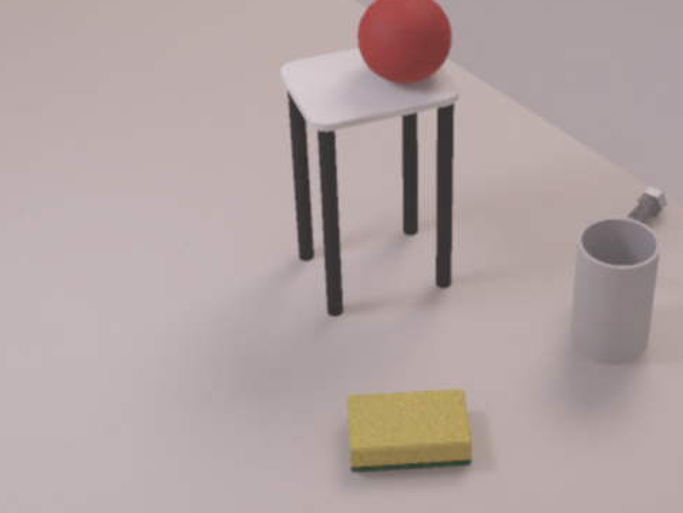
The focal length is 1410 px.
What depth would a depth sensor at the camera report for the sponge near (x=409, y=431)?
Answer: ~3.7 feet.
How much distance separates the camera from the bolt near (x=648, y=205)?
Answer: ~4.5 feet.
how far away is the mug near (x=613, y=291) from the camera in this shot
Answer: ~3.9 feet.
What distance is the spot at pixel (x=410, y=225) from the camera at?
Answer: ~4.5 feet.
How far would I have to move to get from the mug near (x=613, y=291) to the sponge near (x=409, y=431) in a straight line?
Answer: ~0.7 feet.
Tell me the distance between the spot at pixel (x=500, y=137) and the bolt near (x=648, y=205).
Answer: ~0.7 feet.
